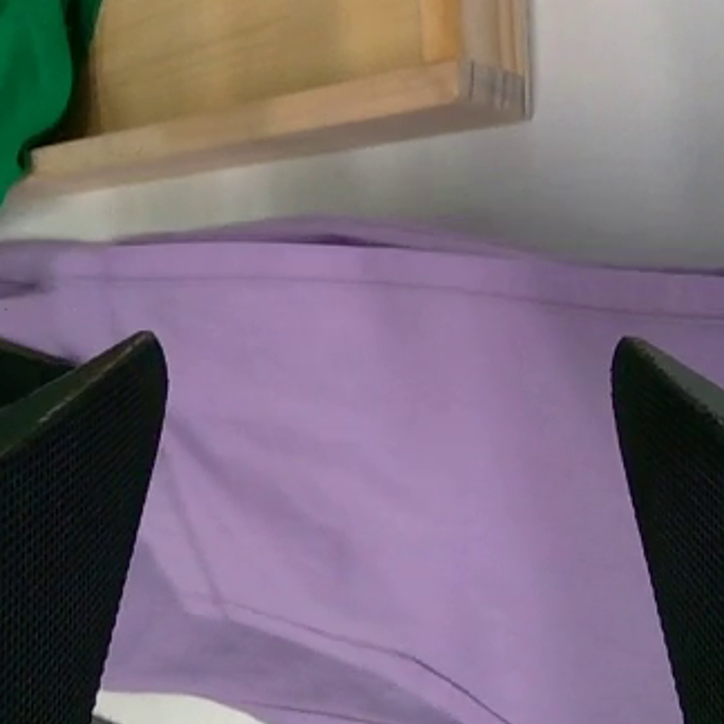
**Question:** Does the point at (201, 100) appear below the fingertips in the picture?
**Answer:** No.

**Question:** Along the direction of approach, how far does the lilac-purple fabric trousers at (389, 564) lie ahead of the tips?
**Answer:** 0.044 m.

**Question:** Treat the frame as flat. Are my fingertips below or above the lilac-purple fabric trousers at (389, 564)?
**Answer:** Above.

